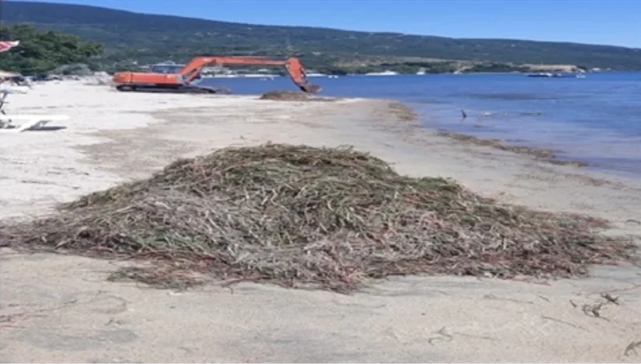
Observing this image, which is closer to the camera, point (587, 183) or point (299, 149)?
point (299, 149)

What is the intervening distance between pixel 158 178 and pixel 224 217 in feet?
4.60

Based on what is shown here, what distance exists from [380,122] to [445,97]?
27.1 m

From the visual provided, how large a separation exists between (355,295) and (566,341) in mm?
1486

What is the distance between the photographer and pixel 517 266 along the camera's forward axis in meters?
7.05

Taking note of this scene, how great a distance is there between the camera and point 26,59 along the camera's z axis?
70.9m

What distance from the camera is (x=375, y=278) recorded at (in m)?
6.66

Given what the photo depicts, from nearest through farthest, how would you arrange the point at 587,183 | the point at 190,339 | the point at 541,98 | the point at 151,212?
the point at 190,339
the point at 151,212
the point at 587,183
the point at 541,98

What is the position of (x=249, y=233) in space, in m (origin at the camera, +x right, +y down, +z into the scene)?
(-0.54, 0.40, 7.17)

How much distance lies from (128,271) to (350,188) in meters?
2.15

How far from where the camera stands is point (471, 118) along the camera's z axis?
1331 inches

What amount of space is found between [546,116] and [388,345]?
31011 mm

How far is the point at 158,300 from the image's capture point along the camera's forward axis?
598 cm

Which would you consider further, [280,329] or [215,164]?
[215,164]

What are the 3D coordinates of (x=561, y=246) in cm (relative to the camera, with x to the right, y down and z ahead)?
(199, 53, 769)

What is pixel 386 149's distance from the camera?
19.3 metres

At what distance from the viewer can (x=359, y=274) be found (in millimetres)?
6641

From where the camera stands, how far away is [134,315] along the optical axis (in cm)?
564

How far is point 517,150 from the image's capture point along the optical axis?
2050cm

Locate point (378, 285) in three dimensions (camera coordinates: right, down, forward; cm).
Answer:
(41, 72, 651)

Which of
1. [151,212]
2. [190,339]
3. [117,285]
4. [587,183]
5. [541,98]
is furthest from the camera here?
[541,98]

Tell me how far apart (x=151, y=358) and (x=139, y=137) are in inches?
593

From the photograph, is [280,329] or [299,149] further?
[299,149]
